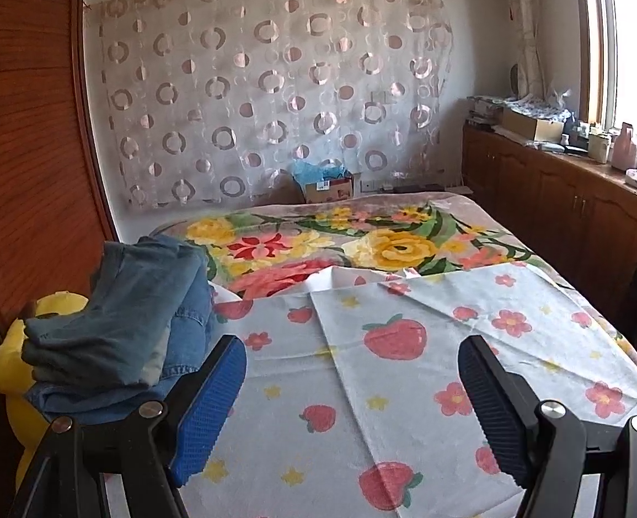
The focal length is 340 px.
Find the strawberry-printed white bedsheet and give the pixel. (360, 410)
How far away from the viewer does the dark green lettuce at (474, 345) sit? No dark green lettuce in view
